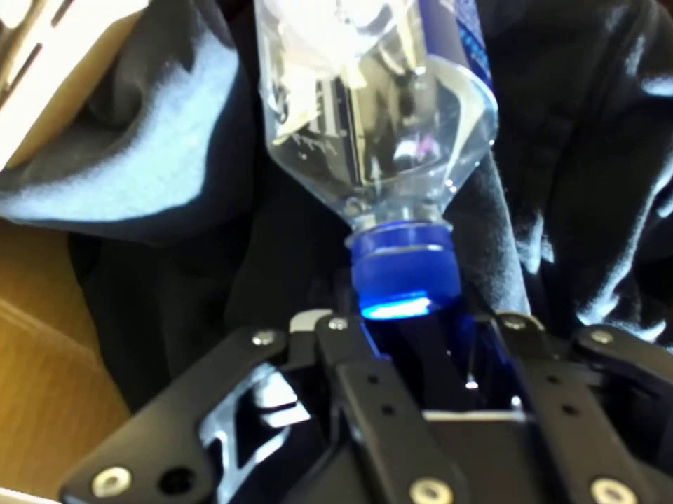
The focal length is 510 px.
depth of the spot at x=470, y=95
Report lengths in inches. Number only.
5.5

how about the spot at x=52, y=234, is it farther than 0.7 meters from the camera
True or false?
false

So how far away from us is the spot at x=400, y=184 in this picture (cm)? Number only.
14.5

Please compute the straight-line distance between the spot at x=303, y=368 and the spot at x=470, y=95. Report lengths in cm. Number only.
8.4

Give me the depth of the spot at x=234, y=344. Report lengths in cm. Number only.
11.5

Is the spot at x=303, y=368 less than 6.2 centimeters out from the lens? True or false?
false

